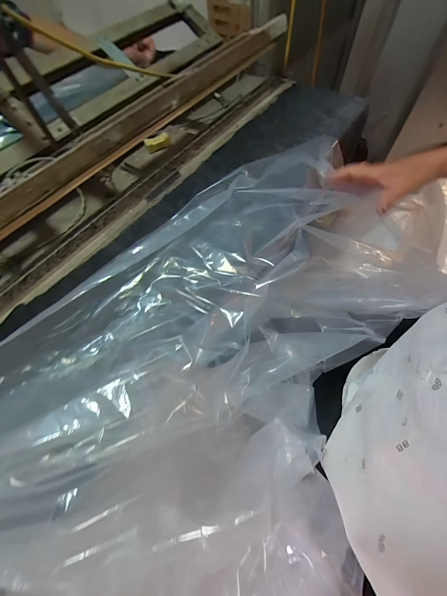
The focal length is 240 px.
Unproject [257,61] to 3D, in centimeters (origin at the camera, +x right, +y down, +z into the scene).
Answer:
(8.3, -58.1, 60.0)

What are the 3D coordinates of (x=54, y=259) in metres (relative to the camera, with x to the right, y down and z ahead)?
(-0.265, -0.060, 0.384)

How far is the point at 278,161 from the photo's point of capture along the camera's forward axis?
41.9cm

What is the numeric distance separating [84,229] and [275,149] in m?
0.413

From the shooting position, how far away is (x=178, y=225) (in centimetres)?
35.9

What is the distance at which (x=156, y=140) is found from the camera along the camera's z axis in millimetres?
494

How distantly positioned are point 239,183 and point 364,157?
1.059 meters

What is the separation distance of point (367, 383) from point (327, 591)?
8.77 inches

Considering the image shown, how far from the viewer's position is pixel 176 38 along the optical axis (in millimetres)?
701

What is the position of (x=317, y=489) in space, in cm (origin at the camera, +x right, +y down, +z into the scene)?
(11.7, 23.8, 30.5)

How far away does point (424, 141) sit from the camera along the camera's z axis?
50.80 inches

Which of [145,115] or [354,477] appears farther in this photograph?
[145,115]

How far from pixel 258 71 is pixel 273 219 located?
0.525 meters

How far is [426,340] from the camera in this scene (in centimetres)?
28.1

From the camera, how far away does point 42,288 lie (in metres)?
0.378

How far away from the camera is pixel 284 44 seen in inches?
25.63

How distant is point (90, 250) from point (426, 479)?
1.624 ft

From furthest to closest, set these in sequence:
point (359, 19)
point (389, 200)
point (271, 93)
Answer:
point (359, 19)
point (271, 93)
point (389, 200)

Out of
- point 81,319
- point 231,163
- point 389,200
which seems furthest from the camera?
point 231,163

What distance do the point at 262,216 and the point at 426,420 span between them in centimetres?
33.6

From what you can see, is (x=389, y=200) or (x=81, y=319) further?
(x=389, y=200)

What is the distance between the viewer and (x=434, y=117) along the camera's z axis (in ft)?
3.867

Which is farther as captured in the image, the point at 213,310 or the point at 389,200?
the point at 389,200
